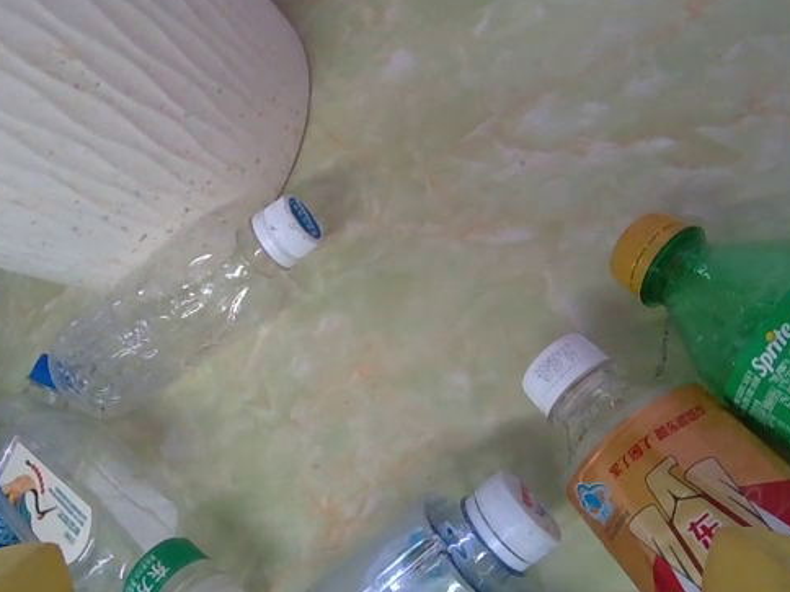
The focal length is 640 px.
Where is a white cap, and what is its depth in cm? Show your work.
Position in the image: (508, 514)
Opposite edges: (480, 486), (542, 556)
Apparent size = √((542 − 480)² + (556 − 486)²) = 94 px
Actual size ≈ 3.0 cm
Depth = focal length × actual size ÷ apparent size = 640 × 3.0 ÷ 94 = 20.4 cm
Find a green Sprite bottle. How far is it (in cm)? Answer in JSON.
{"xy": [784, 322], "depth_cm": 17.6}
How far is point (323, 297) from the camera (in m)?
0.334
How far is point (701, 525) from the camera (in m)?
0.172
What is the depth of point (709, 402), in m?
0.193
